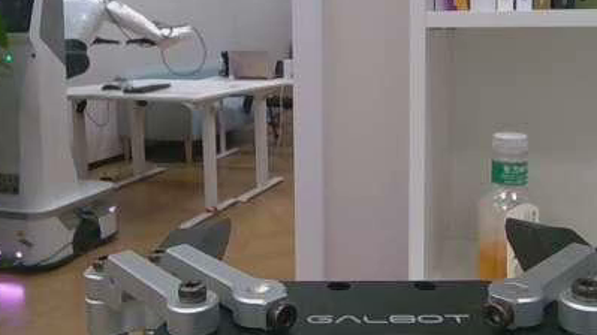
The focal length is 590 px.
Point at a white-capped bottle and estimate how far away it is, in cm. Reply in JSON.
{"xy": [504, 202], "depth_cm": 66.2}
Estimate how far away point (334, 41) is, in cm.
95.7
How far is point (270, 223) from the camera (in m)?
3.257
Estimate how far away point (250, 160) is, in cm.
468.5
